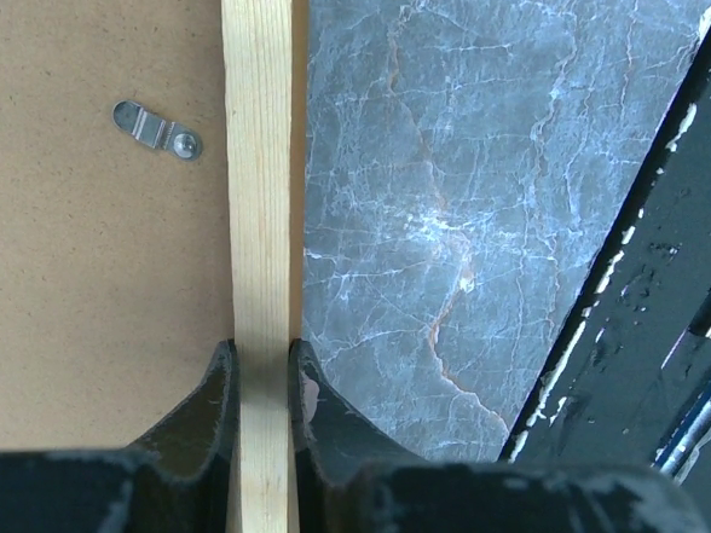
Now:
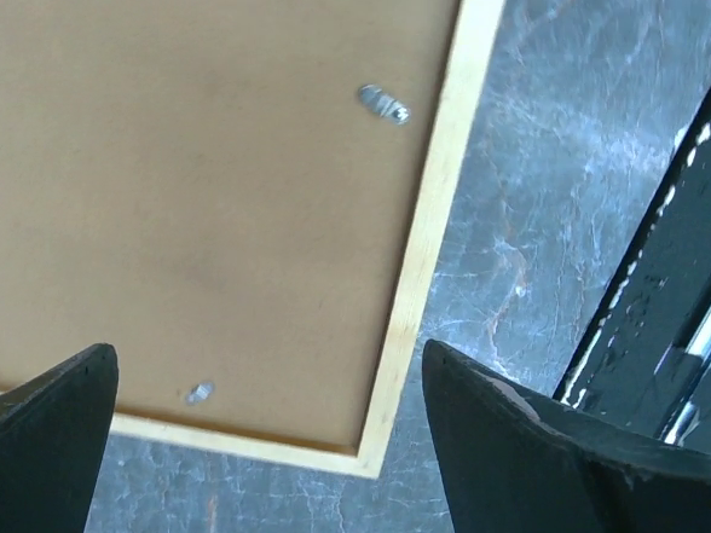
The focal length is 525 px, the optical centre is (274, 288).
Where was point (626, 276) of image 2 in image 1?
[621, 246]
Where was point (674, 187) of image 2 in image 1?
[694, 106]
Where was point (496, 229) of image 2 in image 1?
[422, 203]
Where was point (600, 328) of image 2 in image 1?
[584, 319]
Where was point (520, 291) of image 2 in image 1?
[467, 285]
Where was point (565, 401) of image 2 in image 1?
[539, 414]
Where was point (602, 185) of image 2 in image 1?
[580, 117]
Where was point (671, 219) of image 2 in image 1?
[689, 156]
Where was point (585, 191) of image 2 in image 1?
[554, 129]
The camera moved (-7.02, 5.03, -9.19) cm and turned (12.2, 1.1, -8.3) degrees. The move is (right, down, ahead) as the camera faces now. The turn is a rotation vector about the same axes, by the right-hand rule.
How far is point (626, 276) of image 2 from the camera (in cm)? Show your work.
Same point in image 1: (621, 246)
Lens distortion: small
Without the rotation = (621, 246) rotated by (-12.2, -1.1, 8.3) degrees = (606, 408)
Parallax in y = 408 − 276 = 132 px
Pixels from centre = 408 − 288 = 120 px
Depth = (focal length × move down − pixels from centre × move ahead) ÷ parallax = (525 × 5.03 − 120 × (-9.19)) ÷ 132 = (2640.75 − (-1102.8)) ÷ 132 = 3743.55 ÷ 132 = 28.4 cm
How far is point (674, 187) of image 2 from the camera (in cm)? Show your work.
Same point in image 1: (694, 106)
Lens distortion: small
Without the rotation = (694, 106) rotated by (-12.2, -1.1, 8.3) degrees = (676, 283)
Parallax in y = 283 − 187 = 96 px
Pixels from centre = 283 − 288 = -5 px
Depth = (focal length × move down − pixels from centre × move ahead) ÷ parallax = (525 × 5.03 − (-5) × (-9.19)) ÷ 96 = (2640.75 − 45.95) ÷ 96 = 2594.8 ÷ 96 = 27.0 cm
